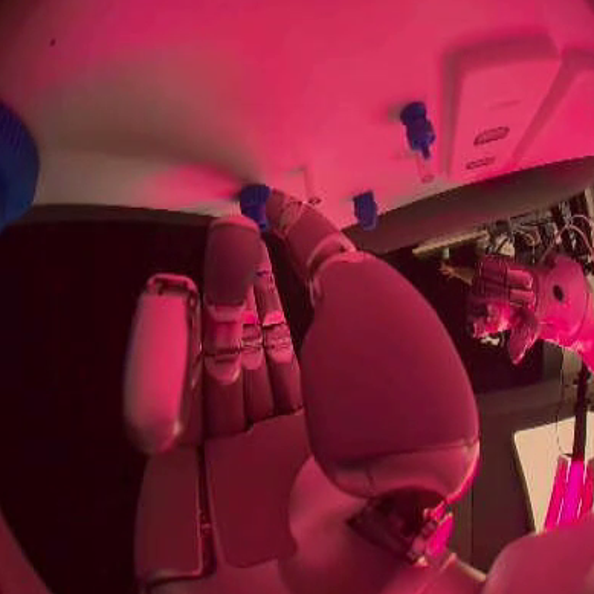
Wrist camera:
- Distance of the spot at pixel (162, 168) from the lens, in millimeters?
- 81 millimetres
- How much distance separates the camera from the spot at pixel (342, 86), in millimeters?
- 61 millimetres
- Estimate the camera's range to the spot at pixel (355, 141). (in millimeters)
- 95 millimetres
- Need depth of the spot at pixel (324, 164) from the camera. (in millimeters)
- 114 millimetres
- i need the depth for the spot at pixel (203, 138)
(in millimeters)
- 73 millimetres
